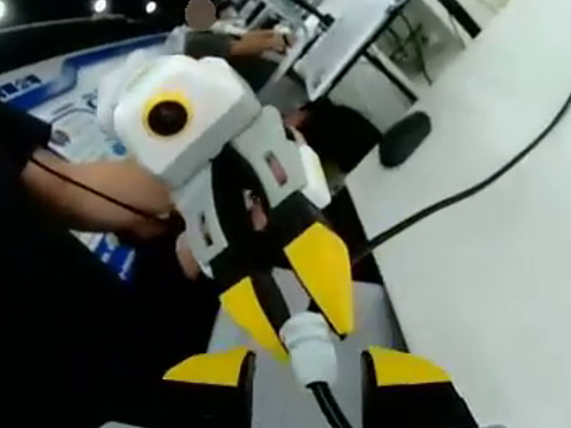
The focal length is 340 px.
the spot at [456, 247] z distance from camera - 0.31 m
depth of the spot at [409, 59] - 2.23 m
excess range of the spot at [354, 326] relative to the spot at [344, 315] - 0.20 m
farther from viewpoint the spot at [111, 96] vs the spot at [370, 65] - the spot at [370, 65]
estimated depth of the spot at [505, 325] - 0.22 m
